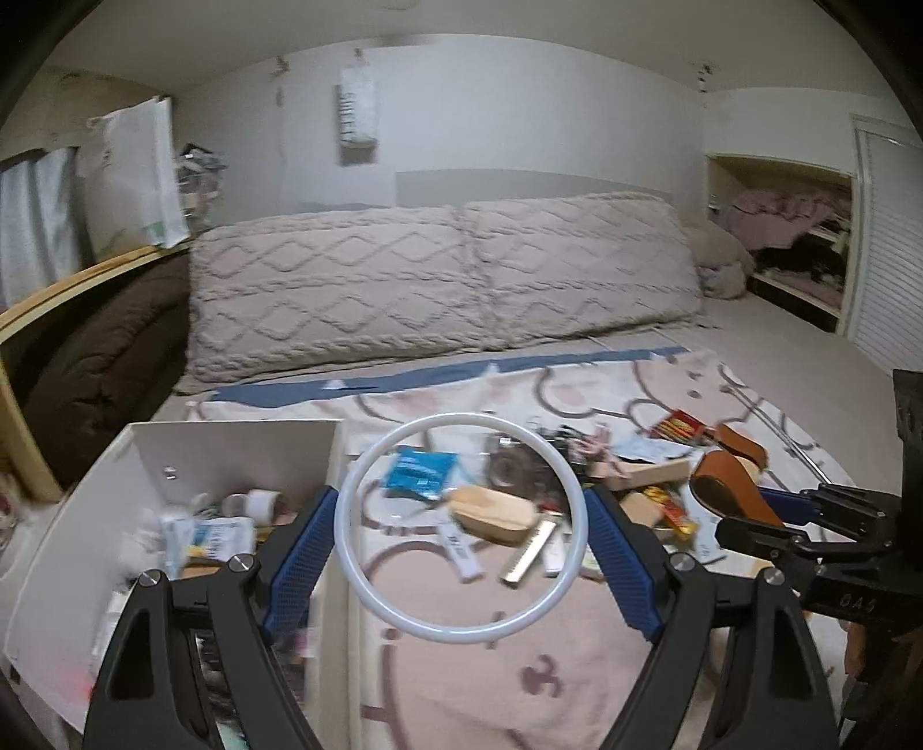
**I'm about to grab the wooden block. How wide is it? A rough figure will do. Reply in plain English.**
The true width of the wooden block is 0.05m.

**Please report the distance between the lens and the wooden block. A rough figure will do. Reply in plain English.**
The distance from the camera to the wooden block comes out to 0.32m.

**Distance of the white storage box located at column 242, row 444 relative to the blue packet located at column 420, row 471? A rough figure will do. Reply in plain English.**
The blue packet and the white storage box sit about 0.19m from each other.

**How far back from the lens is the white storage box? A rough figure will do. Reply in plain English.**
Relative to the camera, the white storage box sits at a depth of 0.30m.

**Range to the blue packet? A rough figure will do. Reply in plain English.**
The depth of the blue packet is 0.37m.

